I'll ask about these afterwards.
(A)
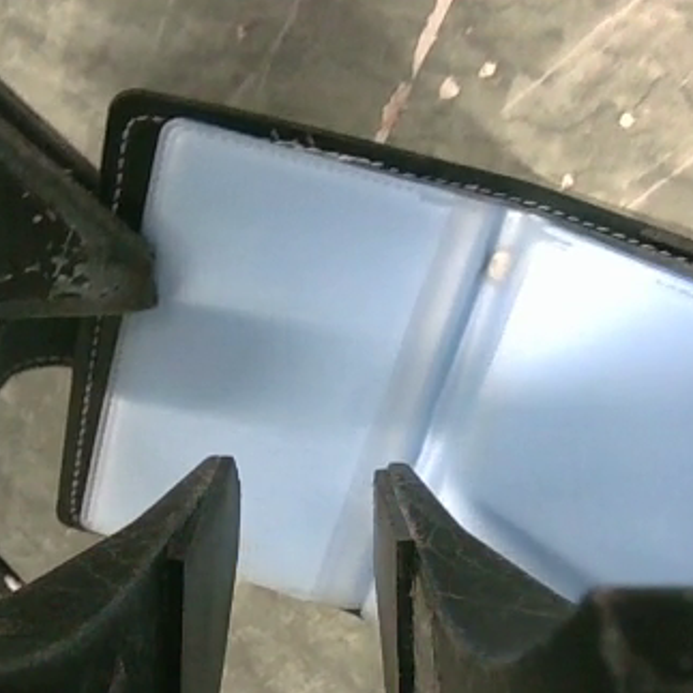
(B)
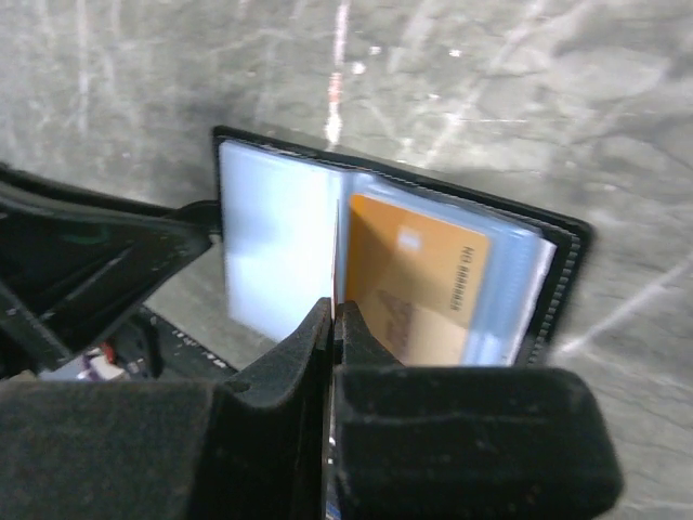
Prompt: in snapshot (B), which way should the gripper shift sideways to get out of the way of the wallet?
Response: Left.

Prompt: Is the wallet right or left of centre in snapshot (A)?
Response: Right.

